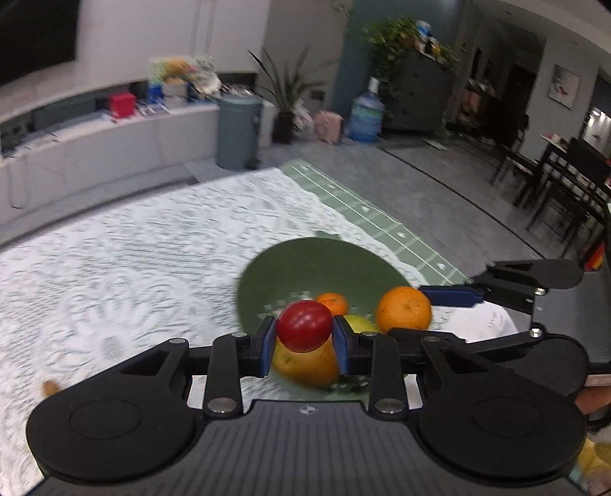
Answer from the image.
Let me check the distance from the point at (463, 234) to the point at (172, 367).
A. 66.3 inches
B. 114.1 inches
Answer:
A
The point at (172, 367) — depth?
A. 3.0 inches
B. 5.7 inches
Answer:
A
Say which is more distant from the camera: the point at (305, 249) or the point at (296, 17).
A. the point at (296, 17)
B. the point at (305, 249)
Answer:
A
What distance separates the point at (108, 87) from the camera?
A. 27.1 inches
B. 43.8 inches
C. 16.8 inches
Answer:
B
